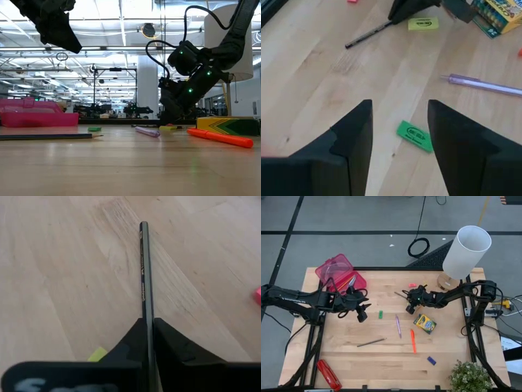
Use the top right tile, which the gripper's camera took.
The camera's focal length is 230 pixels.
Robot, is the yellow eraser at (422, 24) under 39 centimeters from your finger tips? yes
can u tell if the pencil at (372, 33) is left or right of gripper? left
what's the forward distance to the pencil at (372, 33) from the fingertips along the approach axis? 27.9 centimeters
